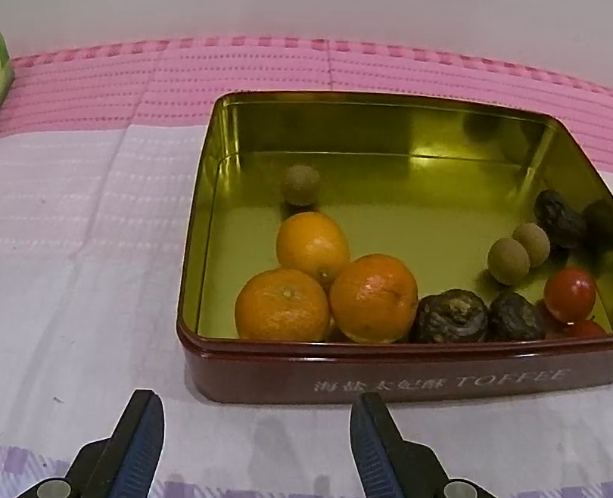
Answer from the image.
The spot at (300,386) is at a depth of 18 cm.
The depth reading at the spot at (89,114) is 34 cm.
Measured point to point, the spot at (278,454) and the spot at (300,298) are 7 cm apart.
